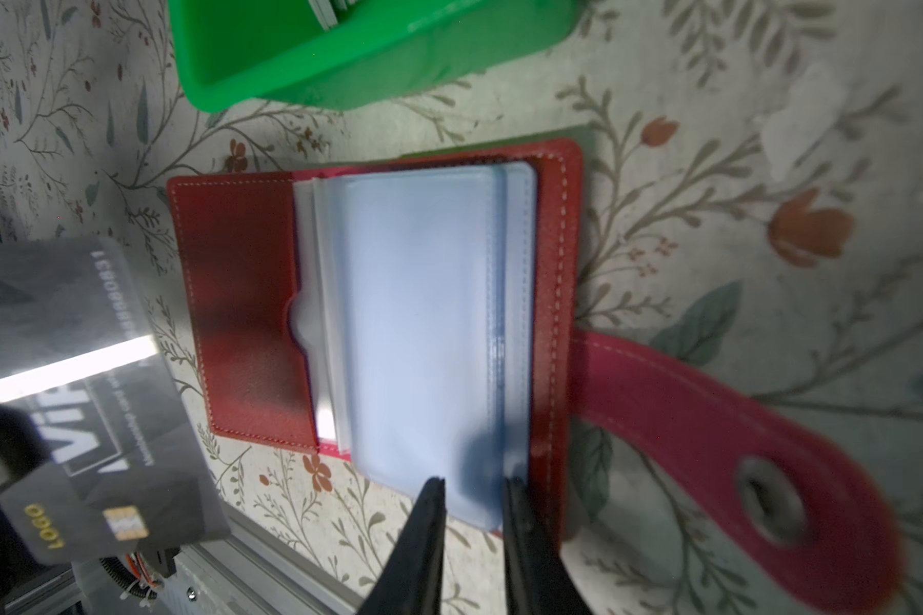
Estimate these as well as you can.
In this photo, is the red card holder at pixel <231, 212> on the right or the left side of the gripper?

left

In the photo, does the green tray at pixel <251, 47> need to be moved right or left to come in line with the stationary gripper?

right

Toward the red card holder at pixel <231, 212>, does the green tray at pixel <251, 47> need to move up or down in the image?

down

